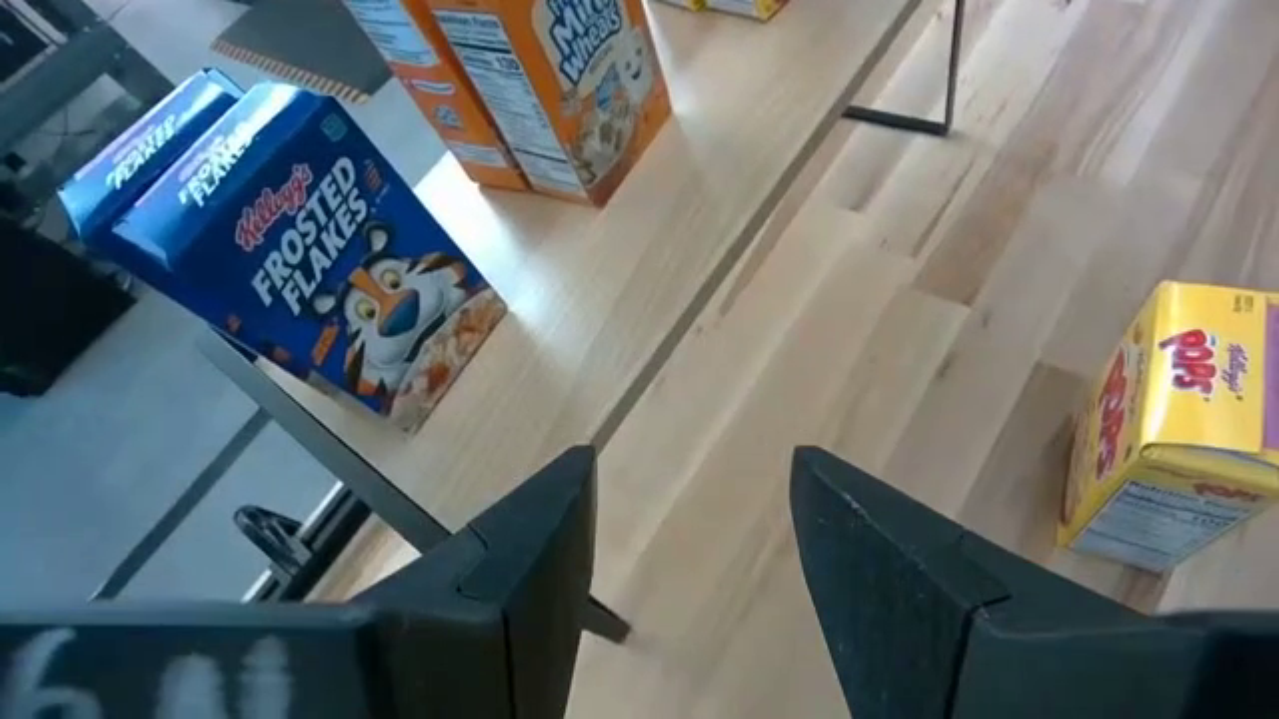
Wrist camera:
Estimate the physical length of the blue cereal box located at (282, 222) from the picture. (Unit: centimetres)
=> 12.5cm
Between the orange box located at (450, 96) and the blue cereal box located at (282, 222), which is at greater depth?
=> The orange box
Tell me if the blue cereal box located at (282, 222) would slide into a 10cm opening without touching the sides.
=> Yes
